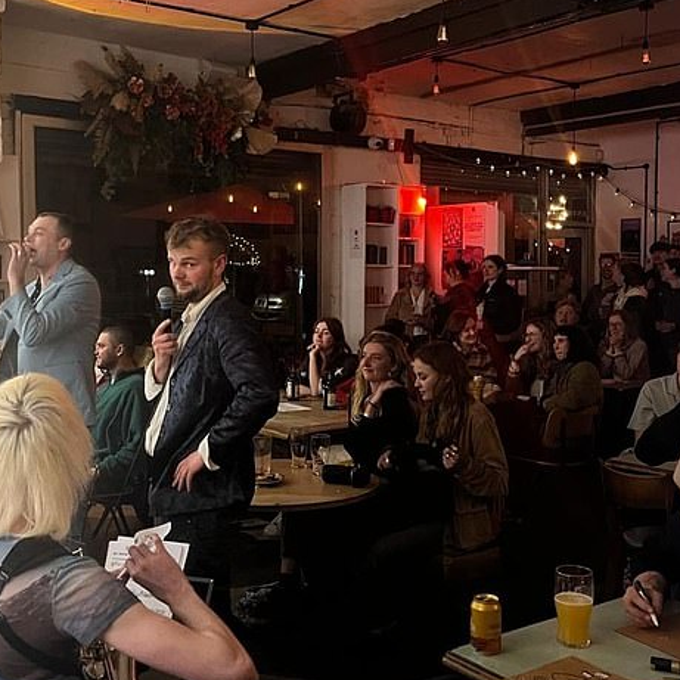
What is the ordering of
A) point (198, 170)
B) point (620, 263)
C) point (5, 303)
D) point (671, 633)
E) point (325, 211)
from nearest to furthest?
point (5, 303) < point (671, 633) < point (198, 170) < point (325, 211) < point (620, 263)

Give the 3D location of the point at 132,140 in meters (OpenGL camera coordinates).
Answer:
(-0.87, 0.83, -3.65)

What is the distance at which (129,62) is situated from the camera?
13.7ft

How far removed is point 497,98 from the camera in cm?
800

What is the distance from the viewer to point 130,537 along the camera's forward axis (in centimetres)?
137

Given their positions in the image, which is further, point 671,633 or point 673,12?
point 673,12

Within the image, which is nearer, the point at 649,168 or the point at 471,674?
the point at 471,674

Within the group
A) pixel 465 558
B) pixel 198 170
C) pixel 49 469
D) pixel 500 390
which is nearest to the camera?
pixel 49 469

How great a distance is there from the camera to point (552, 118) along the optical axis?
27.8 ft

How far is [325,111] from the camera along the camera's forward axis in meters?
7.03

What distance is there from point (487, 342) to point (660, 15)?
2.45 m

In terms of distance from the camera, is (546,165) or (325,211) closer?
(325,211)

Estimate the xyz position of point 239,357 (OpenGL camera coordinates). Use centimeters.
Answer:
(-23, -4, -203)

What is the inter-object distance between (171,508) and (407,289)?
5.56 meters

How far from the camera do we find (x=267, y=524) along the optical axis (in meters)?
4.21

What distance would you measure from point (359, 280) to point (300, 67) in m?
1.78

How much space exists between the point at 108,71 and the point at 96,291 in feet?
10.8

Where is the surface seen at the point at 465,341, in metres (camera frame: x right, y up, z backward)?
(0.88, -0.01, -6.24)

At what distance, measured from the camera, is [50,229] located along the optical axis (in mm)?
1647

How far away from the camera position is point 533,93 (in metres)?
7.90

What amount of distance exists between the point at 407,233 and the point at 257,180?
2.29 m

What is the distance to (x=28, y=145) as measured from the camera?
137 inches

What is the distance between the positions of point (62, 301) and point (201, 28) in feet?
13.8
